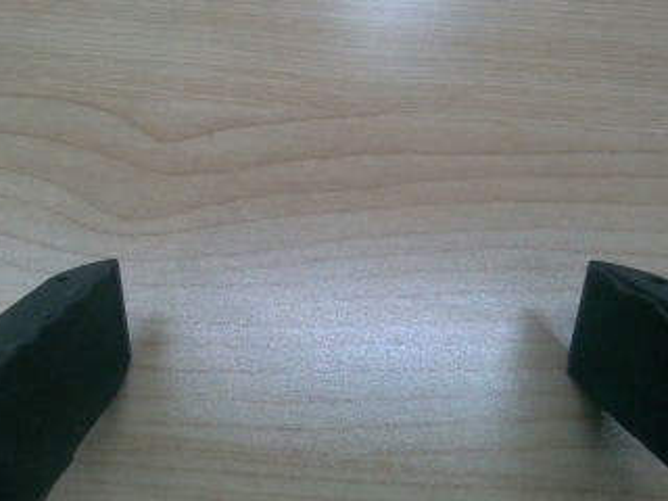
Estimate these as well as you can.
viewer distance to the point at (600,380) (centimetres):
8.0
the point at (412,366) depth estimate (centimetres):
9.7
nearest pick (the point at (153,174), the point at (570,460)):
point at (570,460)
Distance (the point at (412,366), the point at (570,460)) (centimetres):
3.4
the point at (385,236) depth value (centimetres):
11.0
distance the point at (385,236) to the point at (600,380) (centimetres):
5.2
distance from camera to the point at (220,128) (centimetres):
12.3
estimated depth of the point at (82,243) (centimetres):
10.6
